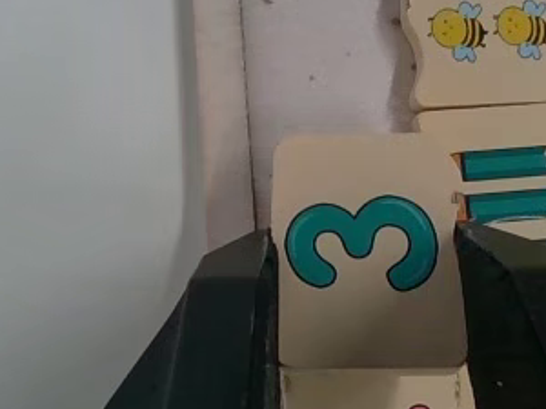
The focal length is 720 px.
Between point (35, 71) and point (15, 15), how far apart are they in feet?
0.04

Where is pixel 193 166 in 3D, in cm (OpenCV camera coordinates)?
(-1.3, -0.7, 12.2)

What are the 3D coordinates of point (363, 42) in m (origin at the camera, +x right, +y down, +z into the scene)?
(0.016, -0.029, 0.124)

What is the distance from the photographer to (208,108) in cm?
12.3

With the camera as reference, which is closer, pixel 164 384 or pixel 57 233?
pixel 164 384

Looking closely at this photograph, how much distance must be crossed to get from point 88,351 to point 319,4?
71 mm

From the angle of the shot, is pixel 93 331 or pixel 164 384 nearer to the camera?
pixel 164 384

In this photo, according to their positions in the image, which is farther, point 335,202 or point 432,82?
point 432,82

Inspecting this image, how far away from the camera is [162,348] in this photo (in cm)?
7.4

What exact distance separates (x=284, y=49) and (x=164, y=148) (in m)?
0.03

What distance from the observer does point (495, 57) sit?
0.401ft

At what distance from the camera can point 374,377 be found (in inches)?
4.58

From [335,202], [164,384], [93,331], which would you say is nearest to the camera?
[164,384]

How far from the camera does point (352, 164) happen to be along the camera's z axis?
0.10 metres

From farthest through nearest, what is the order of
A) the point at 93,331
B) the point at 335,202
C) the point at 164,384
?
the point at 93,331 → the point at 335,202 → the point at 164,384

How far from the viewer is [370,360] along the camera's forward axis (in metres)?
0.09

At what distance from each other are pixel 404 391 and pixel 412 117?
0.05 metres

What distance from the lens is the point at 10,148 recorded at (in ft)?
0.41

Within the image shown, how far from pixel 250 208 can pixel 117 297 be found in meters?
0.03

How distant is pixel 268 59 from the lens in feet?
0.41

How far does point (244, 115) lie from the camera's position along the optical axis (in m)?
0.12

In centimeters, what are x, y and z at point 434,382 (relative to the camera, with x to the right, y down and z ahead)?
(2.6, 2.9, 11.7)
